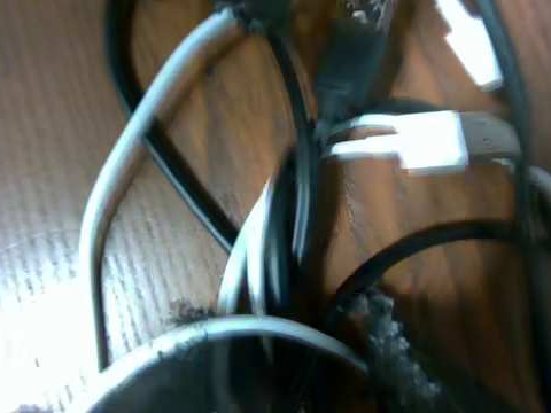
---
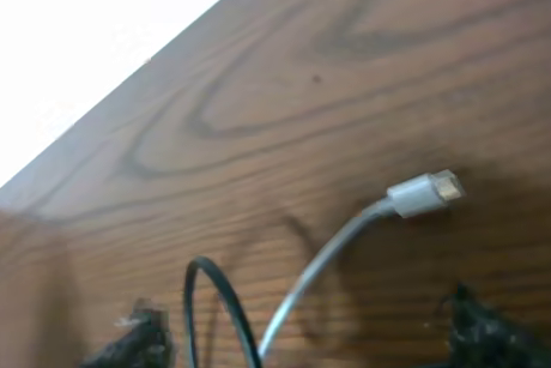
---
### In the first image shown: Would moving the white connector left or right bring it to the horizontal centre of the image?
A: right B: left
B

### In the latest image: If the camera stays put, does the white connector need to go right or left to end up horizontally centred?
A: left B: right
A

